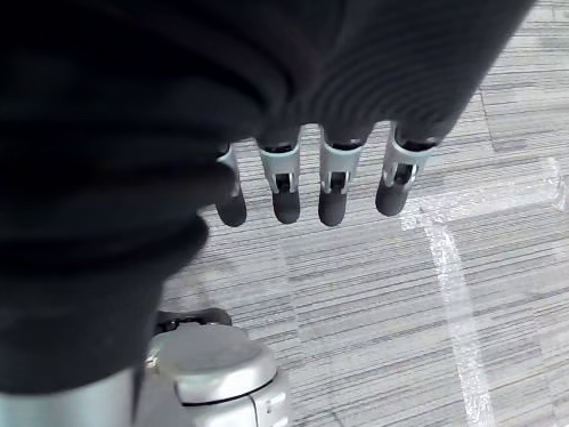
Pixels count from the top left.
What's the range from the camera to the point at (553, 271)?
(A) 27.2 inches
(B) 16.0 inches
Answer: (A) 27.2 inches
Could you check if the point at (485, 376) is closer to the camera than 20 inches?
(A) No
(B) Yes
Answer: (A) No
In this picture, how far from the camera is the point at (500, 276)?
(A) 12.2 inches
(B) 26.2 inches
Answer: (B) 26.2 inches
The point at (208, 299) vs the point at (506, 288): is the first one farther from the camera?
(A) Yes
(B) No
Answer: (B) No
